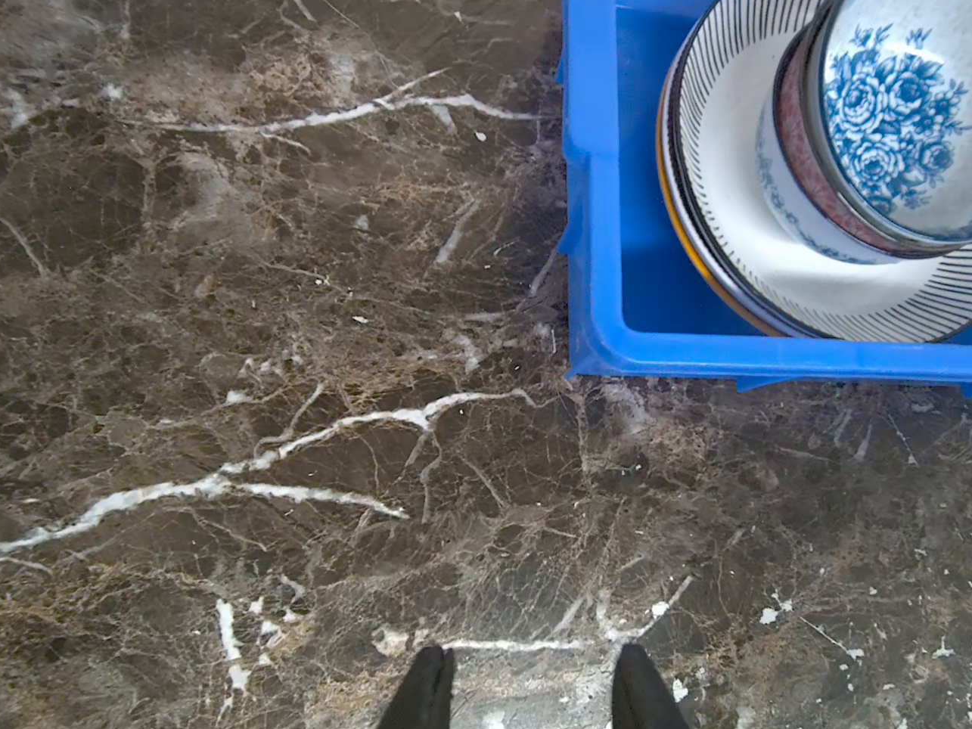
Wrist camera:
**Which way should the floral bowl at <950, 83> slide to reach the nearer side edge of the photo, right or left?**
right

**Suppose the arm on whichever side of the frame is closer handles the blue bin at <833, 361>. Is that the right-side arm?**
yes

**If this photo were printed as a transparency, would the striped-rim plate at <833, 280> appear on the right or left when viewed face-down?**
left

